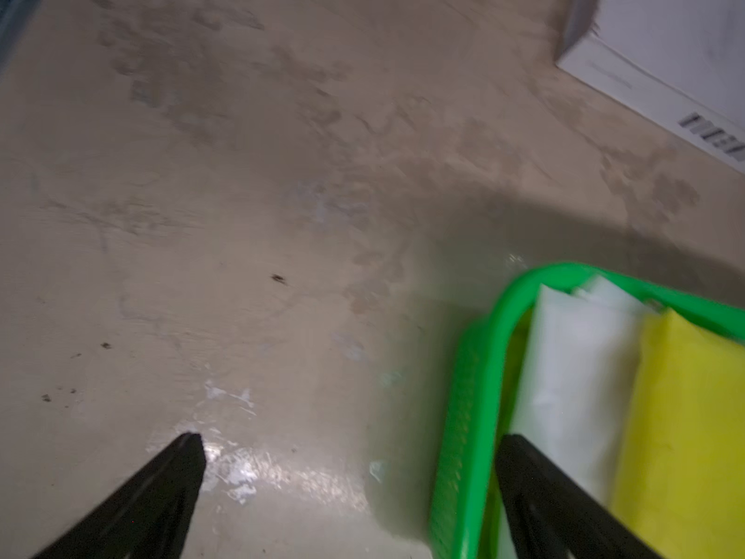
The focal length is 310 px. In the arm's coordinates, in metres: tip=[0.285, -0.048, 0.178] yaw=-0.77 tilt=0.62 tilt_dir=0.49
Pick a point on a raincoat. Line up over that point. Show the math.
Raincoat: pixel (720, 436)
Where the gripper would land: (317, 365)
Offset right in the image ~ 0.213 m
Offset up in the image ~ -0.024 m
Image right, in the arm's axes = (cos(yaw), sin(yaw)) = (cos(-0.77), sin(-0.77)) = (0.718, -0.696)
Image up, in the arm's axes = (-sin(yaw), cos(yaw)) = (0.696, 0.718)
Move = offset right * image right + offset up * image up = 0.213 * (0.718, -0.696) + (-0.024) * (0.696, 0.718) = (0.136, -0.165) m
Target = tip + move = (0.285, -0.048) + (0.136, -0.165) = (0.421, -0.213) m
Length of the move = sqrt(0.136**2 + (-0.165)**2) = 0.214 m
Already lined up (within 0.02 m)? 0.214 >= 0.02, so no
